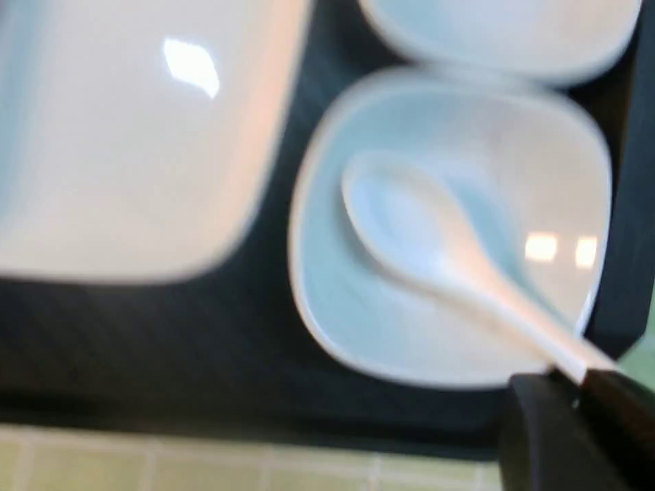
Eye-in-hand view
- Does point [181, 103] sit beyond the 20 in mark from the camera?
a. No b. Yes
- a. No
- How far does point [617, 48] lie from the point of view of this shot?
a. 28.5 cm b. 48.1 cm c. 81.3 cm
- a. 28.5 cm
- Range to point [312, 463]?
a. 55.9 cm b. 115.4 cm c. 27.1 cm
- c. 27.1 cm
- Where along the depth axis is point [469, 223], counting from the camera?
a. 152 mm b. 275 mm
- b. 275 mm
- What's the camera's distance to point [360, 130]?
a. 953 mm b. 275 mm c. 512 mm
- b. 275 mm
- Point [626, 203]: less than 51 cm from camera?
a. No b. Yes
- b. Yes
